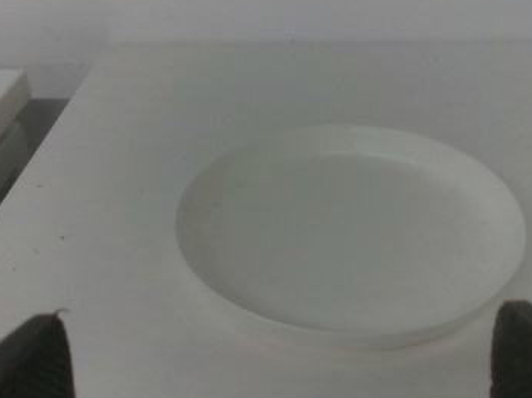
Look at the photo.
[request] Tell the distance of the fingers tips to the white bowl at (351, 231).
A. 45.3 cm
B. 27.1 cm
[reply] B
